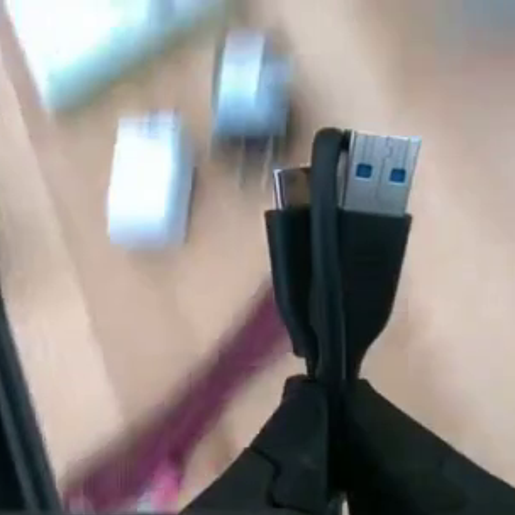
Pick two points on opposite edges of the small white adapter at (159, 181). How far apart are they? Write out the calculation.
Real size ≈ 3.9 cm
Endpoints: (111, 175), (190, 185)
Apparent size = √((190 - 111)² + (185 - 175)²) = 80 px
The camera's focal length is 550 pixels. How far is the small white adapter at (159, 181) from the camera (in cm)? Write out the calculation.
Distance from the camera = focal length × real size / apparent size = 550 × 3.9 / 80 = 26.8 cm
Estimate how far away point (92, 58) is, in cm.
28.8
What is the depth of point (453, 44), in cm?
25.5
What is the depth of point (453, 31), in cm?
25.6
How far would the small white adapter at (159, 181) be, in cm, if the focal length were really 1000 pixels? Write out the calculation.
Distance from the camera = focal length × real size / apparent size = 1000 × 3.9 / 80 = 48.8 cm
